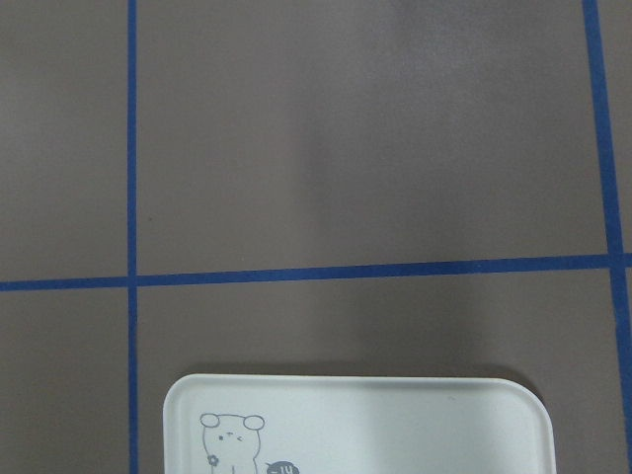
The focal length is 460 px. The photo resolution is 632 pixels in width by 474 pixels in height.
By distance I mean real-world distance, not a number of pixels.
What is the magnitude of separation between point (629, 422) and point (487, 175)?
0.199 metres

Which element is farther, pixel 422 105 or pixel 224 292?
pixel 224 292

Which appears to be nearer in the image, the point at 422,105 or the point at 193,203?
the point at 422,105

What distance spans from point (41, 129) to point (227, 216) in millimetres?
236

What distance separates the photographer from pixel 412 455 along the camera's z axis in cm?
34.9

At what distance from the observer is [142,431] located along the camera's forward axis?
0.417m

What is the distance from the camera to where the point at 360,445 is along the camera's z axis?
360mm

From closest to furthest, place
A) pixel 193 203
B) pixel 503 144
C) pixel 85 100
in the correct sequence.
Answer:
pixel 503 144 → pixel 193 203 → pixel 85 100

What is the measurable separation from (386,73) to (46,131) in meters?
0.351

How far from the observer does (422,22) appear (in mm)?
372

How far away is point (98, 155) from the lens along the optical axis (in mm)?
451

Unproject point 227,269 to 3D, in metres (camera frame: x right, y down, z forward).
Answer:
(-0.079, 0.030, 0.405)

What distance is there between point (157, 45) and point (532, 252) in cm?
38.5

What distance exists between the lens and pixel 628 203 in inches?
12.70

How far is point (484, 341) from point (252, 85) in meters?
0.291

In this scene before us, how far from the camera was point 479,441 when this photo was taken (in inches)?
13.24

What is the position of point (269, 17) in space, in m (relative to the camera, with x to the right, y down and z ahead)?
(-0.042, -0.196, 0.410)

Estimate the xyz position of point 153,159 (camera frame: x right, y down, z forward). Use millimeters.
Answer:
(-155, -72, 433)

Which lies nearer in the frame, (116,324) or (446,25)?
(446,25)

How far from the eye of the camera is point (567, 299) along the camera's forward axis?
1.080ft

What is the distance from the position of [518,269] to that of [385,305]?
10.3 centimetres

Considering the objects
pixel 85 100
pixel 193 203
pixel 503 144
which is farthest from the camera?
pixel 85 100

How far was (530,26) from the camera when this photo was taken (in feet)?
1.143
